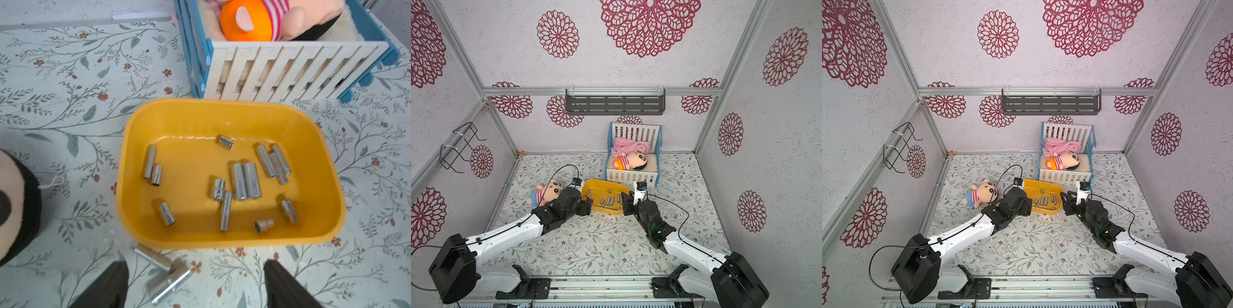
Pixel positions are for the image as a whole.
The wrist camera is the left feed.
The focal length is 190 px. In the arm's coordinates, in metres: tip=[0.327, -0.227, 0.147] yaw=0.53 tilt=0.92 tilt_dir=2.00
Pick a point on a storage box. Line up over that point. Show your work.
Storage box: at (129, 136)
Going straight down, the gripper lands at: (184, 264)
Gap right in the image: about -0.068 m
Gap up in the image: about 0.121 m
Image right, in the arm's axes = (cos(yaw), sin(yaw)) = (cos(0.53), sin(0.53)) = (0.863, 0.506)
Image up, in the arm's axes = (-sin(yaw), cos(yaw)) = (-0.506, 0.863)
Move = gap right * image right + gap up * image up = -0.068 * (0.863, 0.506) + 0.121 * (-0.506, 0.863) = (-0.120, 0.070) m
Goal = tip + move = (0.327, -0.227) + (-0.120, 0.070) = (0.207, -0.157) m
Length of the move = sqrt((-0.120)^2 + 0.070^2) = 0.139 m
Already lined up (within 0.02 m)? 0.139 >= 0.02, so no
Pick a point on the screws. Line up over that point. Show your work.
Screws: at (240, 182)
Going straight down, the gripper lands at: (184, 264)
Gap right in the image: about 0.072 m
Gap up in the image: about 0.093 m
Image right, in the arm's axes = (cos(yaw), sin(yaw)) = (cos(0.53), sin(0.53)) = (0.863, 0.506)
Image up, in the arm's axes = (-sin(yaw), cos(yaw)) = (-0.506, 0.863)
Move = gap right * image right + gap up * image up = 0.072 * (0.863, 0.506) + 0.093 * (-0.506, 0.863) = (0.015, 0.117) m
Goal = tip + move = (0.327, -0.227) + (0.015, 0.117) = (0.342, -0.110) m
Length of the move = sqrt(0.015^2 + 0.117^2) = 0.118 m
Already lined up (within 0.02 m)? 0.118 >= 0.02, so no
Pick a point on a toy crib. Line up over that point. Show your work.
Toy crib: at (278, 72)
Going straight down, the gripper lands at: (184, 264)
Gap right in the image: about 0.124 m
Gap up in the image: about 0.231 m
Image right, in the arm's axes = (cos(yaw), sin(yaw)) = (cos(0.53), sin(0.53)) = (0.863, 0.506)
Image up, in the arm's axes = (-sin(yaw), cos(yaw)) = (-0.506, 0.863)
Move = gap right * image right + gap up * image up = 0.124 * (0.863, 0.506) + 0.231 * (-0.506, 0.863) = (-0.010, 0.262) m
Goal = tip + move = (0.327, -0.227) + (-0.010, 0.262) = (0.317, 0.035) m
Length of the move = sqrt((-0.010)^2 + 0.262^2) = 0.262 m
Already lined up (within 0.02 m)? 0.262 >= 0.02, so no
